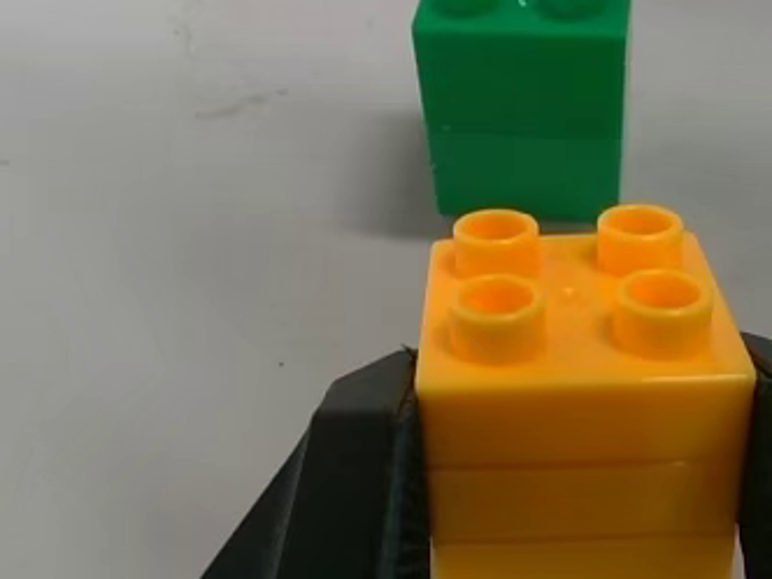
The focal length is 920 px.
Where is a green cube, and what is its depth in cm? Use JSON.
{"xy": [526, 1], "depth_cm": 13.2}
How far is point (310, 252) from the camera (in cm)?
15.4
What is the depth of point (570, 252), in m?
0.105
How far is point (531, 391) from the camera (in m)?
0.083
